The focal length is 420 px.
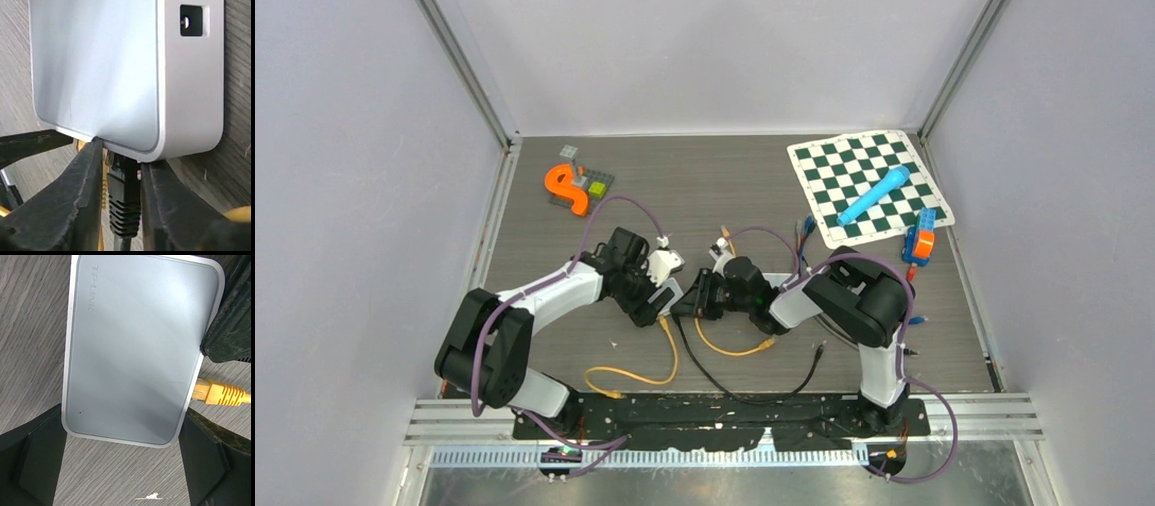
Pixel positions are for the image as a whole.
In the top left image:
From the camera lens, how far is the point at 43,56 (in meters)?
0.178

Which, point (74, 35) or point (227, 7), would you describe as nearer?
point (227, 7)

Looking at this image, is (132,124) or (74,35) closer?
(132,124)

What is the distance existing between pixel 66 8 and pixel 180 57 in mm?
62

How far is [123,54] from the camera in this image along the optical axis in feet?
0.410

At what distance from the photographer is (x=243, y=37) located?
0.116 meters

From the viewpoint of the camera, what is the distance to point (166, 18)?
0.354ft

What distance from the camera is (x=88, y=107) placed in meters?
0.148

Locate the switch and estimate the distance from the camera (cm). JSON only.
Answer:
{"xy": [105, 46], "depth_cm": 13.3}

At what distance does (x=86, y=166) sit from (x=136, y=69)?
3.1cm

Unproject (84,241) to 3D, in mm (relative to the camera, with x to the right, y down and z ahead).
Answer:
(-10, 27, 100)

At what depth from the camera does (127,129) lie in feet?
0.416

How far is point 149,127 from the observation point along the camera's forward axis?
0.386 feet

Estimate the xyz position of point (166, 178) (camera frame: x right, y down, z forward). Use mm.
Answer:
(11, 13, 108)

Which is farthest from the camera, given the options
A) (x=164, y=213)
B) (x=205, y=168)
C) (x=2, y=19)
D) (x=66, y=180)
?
(x=2, y=19)

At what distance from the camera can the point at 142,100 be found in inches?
4.70

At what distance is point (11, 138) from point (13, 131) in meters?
0.185

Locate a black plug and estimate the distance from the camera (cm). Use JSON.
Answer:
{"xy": [123, 198], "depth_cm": 14.3}

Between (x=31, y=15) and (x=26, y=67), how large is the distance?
106 millimetres
